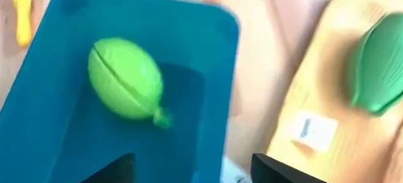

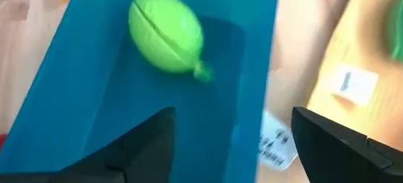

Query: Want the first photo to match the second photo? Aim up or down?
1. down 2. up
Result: 1
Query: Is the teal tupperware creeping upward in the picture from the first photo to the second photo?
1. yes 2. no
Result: 1
